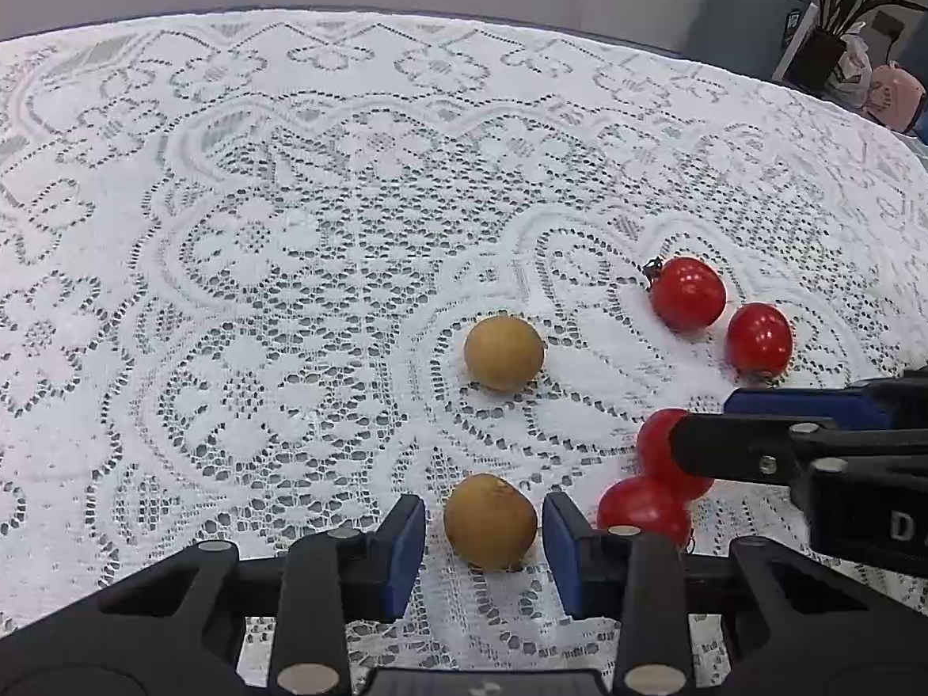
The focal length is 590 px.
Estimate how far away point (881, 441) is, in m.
0.105
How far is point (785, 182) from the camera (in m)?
0.355
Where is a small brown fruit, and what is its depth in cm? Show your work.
Position in the image: (491, 522)
Opposite edges: (449, 496), (527, 549)
Apparent span = √((527 − 449)² + (549 − 496)²) = 94 px
Actual span ≈ 2.8 cm
Distance = focal length × actual span ÷ apparent span = 590 × 2.8 ÷ 94 = 17.6 cm
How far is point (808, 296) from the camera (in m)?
0.289
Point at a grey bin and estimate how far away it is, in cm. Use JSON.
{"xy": [755, 4], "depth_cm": 112.0}
